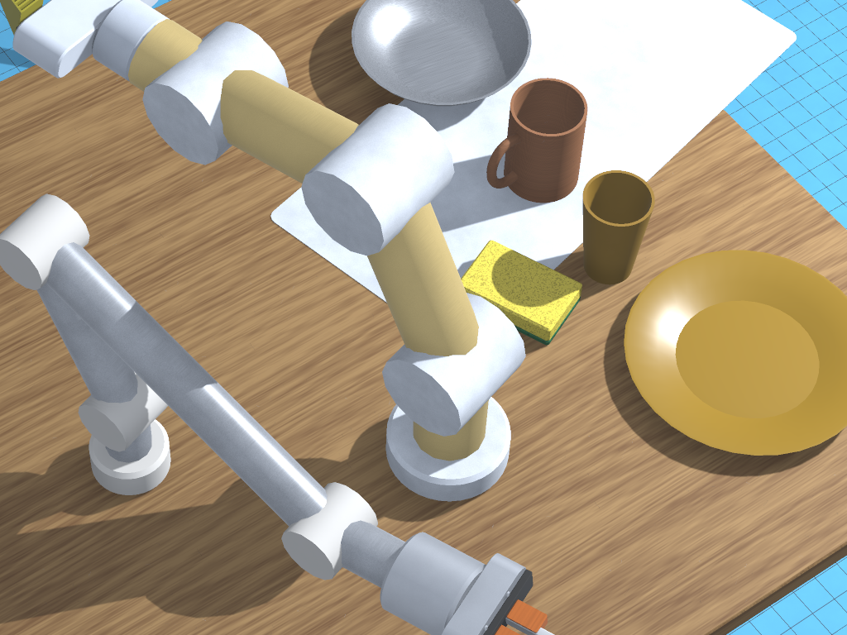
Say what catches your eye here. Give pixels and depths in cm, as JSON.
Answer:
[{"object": "mug", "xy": [542, 141], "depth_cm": 224.7}, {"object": "bowl", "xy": [442, 47], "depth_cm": 243.4}]

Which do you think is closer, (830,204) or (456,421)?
(456,421)

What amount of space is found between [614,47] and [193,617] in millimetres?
791

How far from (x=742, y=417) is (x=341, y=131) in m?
0.509

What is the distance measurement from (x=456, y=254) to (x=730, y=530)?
1.287 ft

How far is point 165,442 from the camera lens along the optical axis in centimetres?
210.1

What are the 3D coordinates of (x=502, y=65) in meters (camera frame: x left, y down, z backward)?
(-0.081, -0.260, -2.411)

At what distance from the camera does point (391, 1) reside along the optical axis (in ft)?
8.016

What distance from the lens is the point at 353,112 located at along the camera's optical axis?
2.384m

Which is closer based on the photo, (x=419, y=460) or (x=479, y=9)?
(x=419, y=460)

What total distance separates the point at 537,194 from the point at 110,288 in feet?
1.803

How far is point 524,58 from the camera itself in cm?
238.6

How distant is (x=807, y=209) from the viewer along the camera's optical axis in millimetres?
2330

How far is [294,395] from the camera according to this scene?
2176mm

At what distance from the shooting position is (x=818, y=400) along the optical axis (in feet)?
7.166

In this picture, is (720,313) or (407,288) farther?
(720,313)

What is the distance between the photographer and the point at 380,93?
2400 millimetres

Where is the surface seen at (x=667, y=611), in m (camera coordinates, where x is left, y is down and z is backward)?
(-0.214, 0.258, -2.055)
